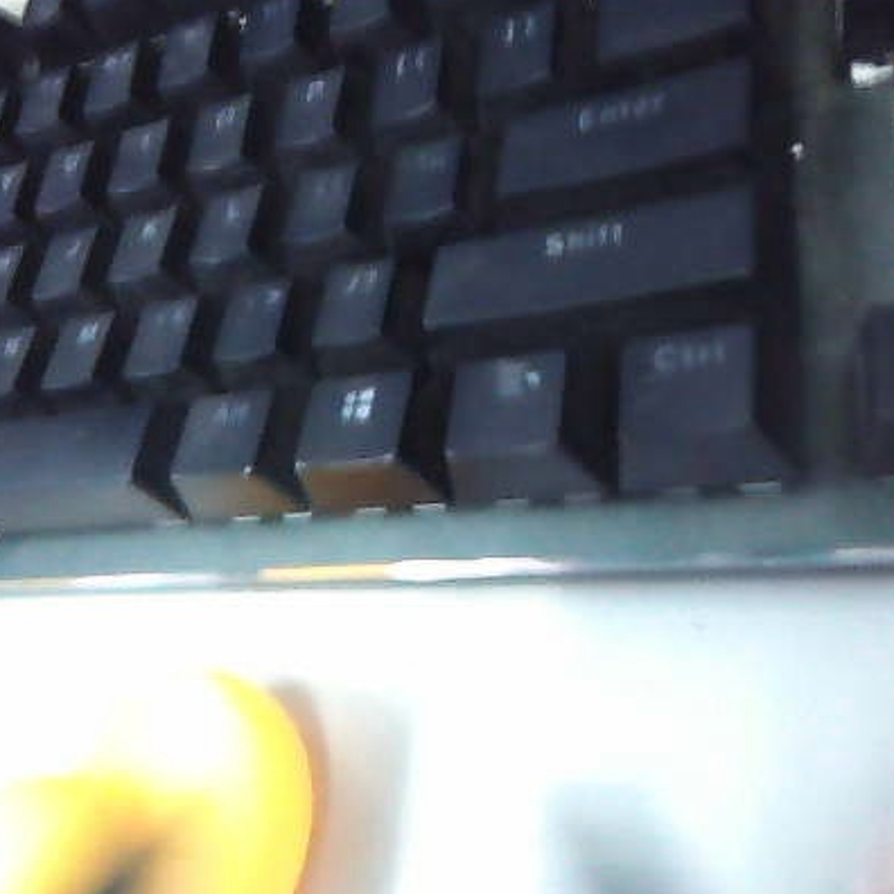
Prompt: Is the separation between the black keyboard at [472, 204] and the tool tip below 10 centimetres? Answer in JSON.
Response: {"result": true}

